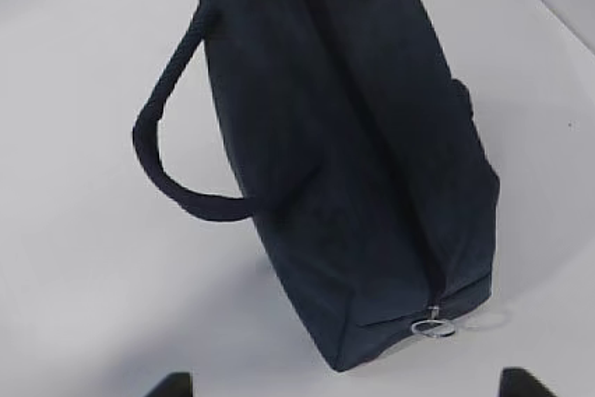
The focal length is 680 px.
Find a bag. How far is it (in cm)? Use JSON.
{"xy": [368, 181], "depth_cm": 35.3}
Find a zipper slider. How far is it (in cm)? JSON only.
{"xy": [423, 327], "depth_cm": 46.3}
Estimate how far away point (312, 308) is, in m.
0.433
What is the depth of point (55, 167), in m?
0.543
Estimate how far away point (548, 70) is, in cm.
59.0
